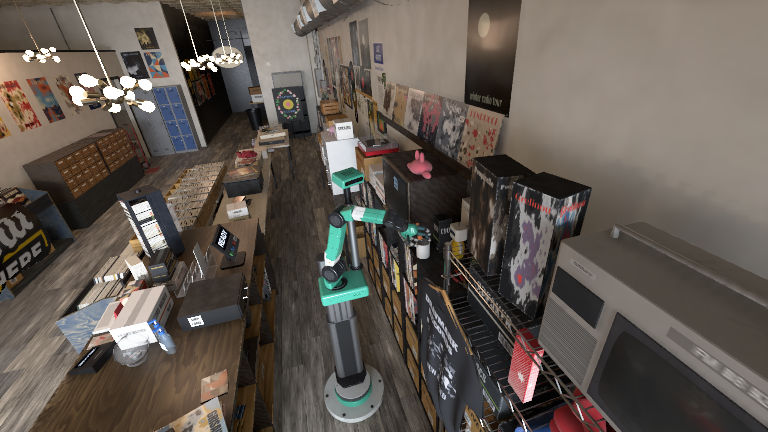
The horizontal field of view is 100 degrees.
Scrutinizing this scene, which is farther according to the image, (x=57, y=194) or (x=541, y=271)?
(x=57, y=194)

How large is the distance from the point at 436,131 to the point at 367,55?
2.035m

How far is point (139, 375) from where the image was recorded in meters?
1.709

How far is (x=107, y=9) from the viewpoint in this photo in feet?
26.222

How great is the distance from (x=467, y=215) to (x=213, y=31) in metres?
16.338

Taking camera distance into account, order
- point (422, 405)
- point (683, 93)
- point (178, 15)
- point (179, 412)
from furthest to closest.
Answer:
point (178, 15), point (422, 405), point (179, 412), point (683, 93)

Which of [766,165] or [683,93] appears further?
[683,93]

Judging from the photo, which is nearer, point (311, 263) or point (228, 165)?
point (311, 263)

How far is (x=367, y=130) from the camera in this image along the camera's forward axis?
433.2 cm

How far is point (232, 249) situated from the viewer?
97.68 inches

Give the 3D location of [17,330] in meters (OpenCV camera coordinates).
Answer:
(-3.933, 1.229, 3.459)

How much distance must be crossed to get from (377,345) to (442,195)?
1.782 metres

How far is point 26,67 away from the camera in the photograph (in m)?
5.393

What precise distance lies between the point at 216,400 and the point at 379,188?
170.2 cm

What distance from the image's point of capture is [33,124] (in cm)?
531.0

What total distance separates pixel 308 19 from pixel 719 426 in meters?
5.493

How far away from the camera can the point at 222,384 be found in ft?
5.316

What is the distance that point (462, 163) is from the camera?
180.6 centimetres

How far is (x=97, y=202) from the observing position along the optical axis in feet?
19.278

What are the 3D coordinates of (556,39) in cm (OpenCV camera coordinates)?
(60.1, -61.5, 112.3)

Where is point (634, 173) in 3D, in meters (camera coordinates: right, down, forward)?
(0.734, -0.125, 0.945)

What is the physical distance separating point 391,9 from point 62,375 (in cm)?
432.8

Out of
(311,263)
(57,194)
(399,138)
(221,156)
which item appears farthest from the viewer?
(221,156)
